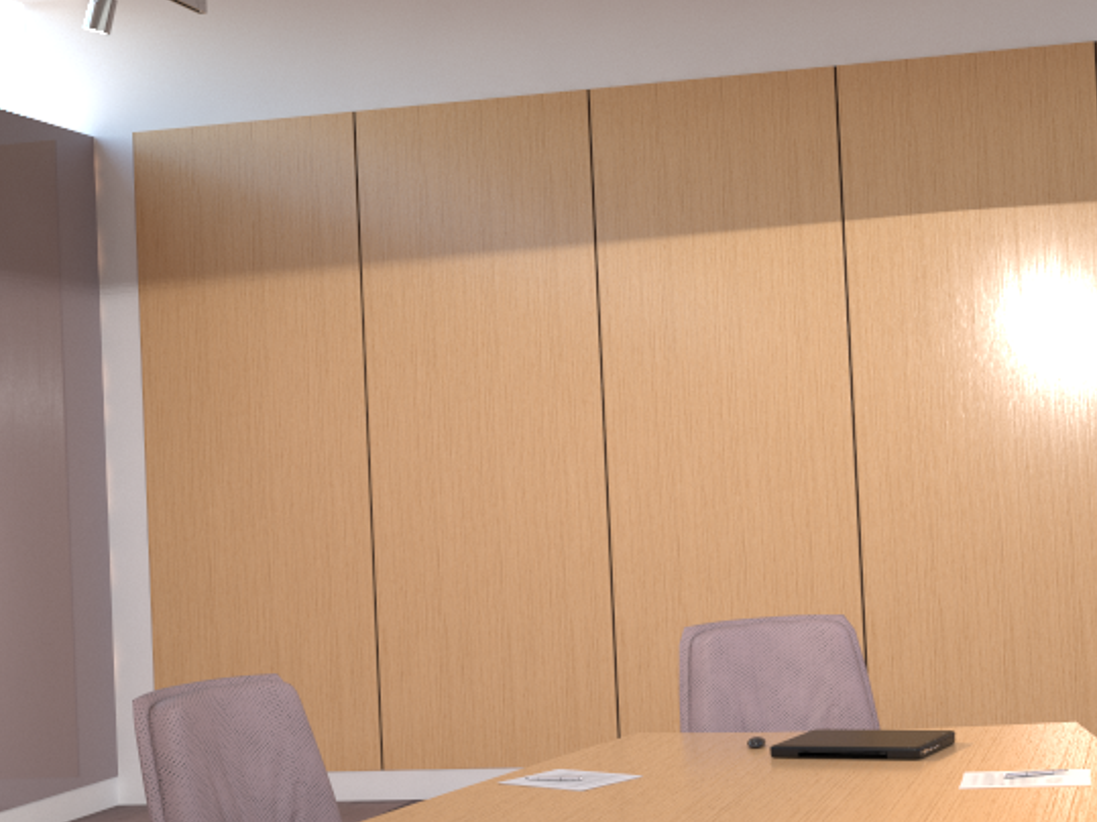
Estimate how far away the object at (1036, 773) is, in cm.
328.2
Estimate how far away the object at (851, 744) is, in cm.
369.6
